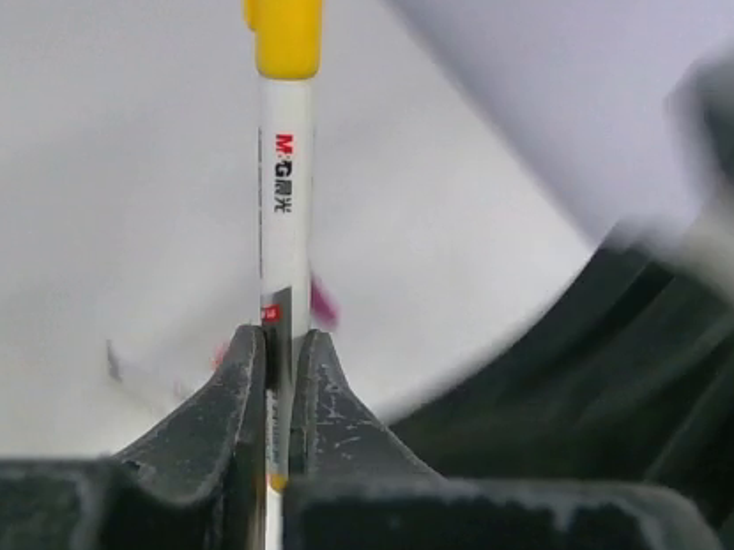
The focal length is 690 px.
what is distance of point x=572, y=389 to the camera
roughly 18.1 centimeters
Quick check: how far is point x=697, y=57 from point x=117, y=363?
roughly 52.9 centimeters
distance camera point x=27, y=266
roughly 38.4 centimeters
